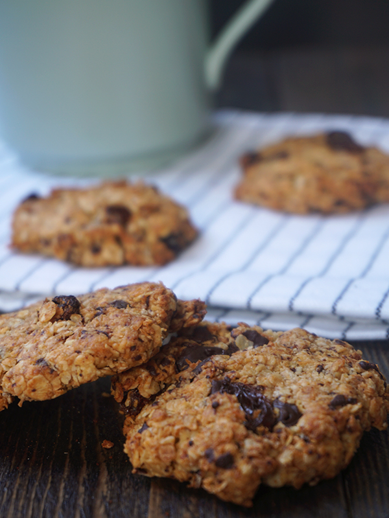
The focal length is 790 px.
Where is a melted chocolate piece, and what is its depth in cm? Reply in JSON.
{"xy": [257, 405], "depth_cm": 21.3}
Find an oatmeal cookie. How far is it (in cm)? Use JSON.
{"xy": [103, 226], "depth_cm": 30.1}
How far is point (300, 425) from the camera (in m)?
0.21
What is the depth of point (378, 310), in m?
0.26
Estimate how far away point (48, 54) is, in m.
0.34
